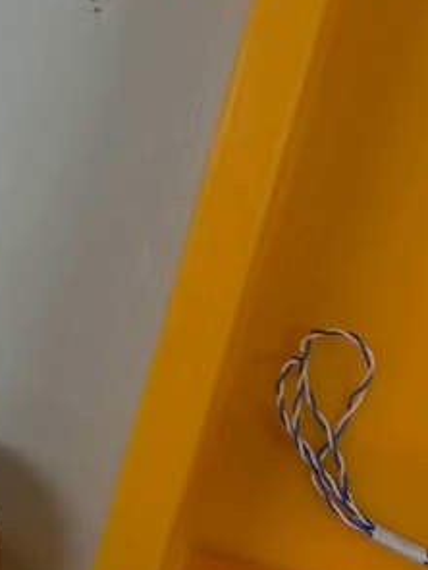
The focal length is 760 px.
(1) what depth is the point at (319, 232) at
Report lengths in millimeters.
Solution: Depth: 243 mm.
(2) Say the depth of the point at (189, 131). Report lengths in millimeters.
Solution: 246 mm or so.
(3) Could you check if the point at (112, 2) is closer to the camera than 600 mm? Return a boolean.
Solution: true
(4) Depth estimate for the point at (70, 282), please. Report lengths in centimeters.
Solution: Its depth is about 25.0 cm.
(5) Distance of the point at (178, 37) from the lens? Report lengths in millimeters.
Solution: Looks like 244 mm.
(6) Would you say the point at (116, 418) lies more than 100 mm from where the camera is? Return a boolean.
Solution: true
